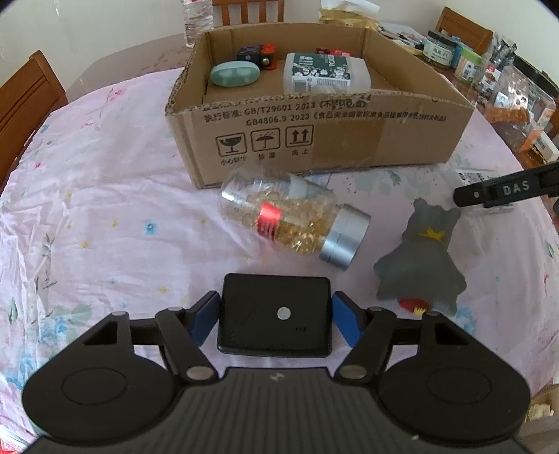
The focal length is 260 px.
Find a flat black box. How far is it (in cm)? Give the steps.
Pixel: (274, 310)
Edges: (273, 357), (277, 275)
Apparent size = √((277 − 273)² + (357 − 275)²) = 82 px
Physical size ≈ 4.6 cm
Distance from the camera = focal length × physical size ÷ apparent size = 260 × 4.6 ÷ 82 = 14.6 cm
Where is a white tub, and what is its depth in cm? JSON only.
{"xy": [324, 71], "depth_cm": 20.3}
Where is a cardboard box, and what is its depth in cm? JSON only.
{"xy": [314, 139], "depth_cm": 17.8}
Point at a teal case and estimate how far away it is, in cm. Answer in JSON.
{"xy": [234, 74], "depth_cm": 25.6}
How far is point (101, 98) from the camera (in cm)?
30.3
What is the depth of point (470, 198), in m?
0.174
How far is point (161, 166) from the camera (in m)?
0.219
